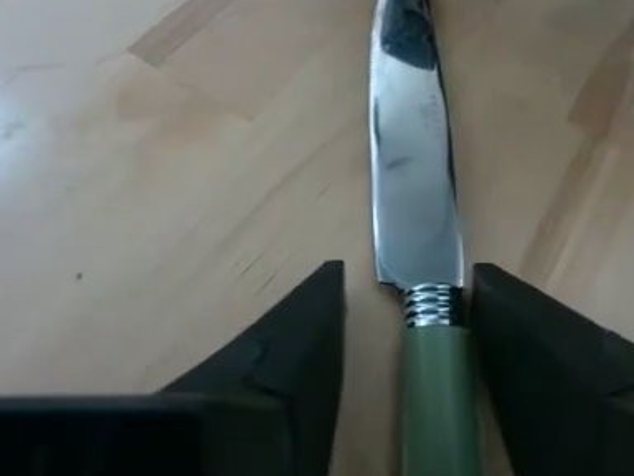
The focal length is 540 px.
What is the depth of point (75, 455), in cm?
3.5
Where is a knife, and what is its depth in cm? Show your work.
Pixel: (413, 177)
Edges: (374, 223), (458, 214)
Apparent size = √((458 − 374)² + (223 − 214)²) = 84 px
Real size ≈ 1.8 cm
Depth = focal length × real size ÷ apparent size = 540 × 1.8 ÷ 84 = 11.6 cm
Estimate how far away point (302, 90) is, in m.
0.139
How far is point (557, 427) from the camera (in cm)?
6.9
